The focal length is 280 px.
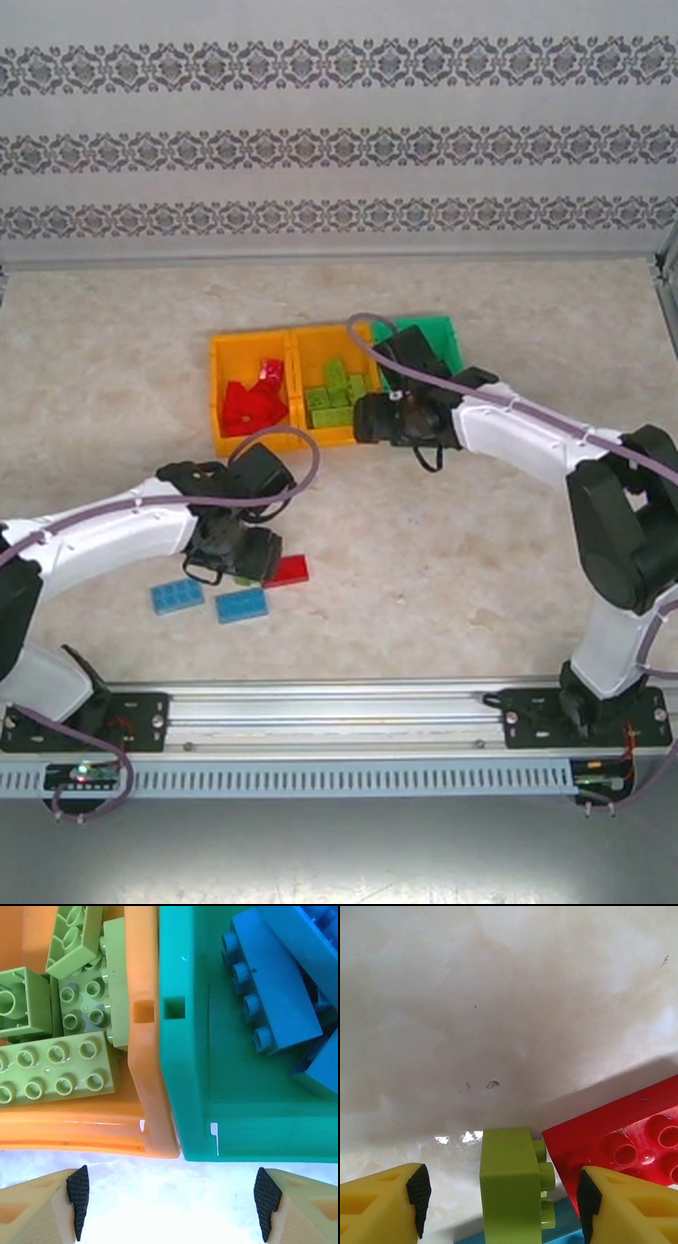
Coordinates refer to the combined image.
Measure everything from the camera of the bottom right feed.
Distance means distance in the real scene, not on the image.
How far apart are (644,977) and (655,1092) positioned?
4.3cm

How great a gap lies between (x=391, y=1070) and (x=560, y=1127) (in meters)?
0.07

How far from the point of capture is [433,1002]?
101 millimetres

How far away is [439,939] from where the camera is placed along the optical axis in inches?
3.74

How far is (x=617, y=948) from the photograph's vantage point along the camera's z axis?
0.10m

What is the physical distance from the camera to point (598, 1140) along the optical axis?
0.10m

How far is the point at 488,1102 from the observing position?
4.41 inches

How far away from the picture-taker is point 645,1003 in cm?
10.4

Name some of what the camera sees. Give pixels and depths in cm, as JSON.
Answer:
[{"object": "counter", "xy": [491, 1012], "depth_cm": 10.3}, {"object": "studded red brick", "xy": [646, 1138], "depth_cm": 9.9}, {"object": "light green brick", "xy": [507, 1184], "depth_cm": 8.6}, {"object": "blue brick", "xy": [565, 1228], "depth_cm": 11.1}]

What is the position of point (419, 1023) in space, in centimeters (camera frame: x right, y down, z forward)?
(-3.4, -1.9, 10.2)

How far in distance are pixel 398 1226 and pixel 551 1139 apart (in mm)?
62

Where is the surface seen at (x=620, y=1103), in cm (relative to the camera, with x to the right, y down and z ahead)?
(4.4, 1.1, 11.1)

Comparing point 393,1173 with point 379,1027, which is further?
point 379,1027

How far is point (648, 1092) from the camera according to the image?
0.11m

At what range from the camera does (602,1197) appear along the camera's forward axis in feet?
0.24

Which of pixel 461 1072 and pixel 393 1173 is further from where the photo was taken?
pixel 461 1072

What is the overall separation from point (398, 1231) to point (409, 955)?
0.09 m

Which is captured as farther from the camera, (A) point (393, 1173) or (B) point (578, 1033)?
(B) point (578, 1033)
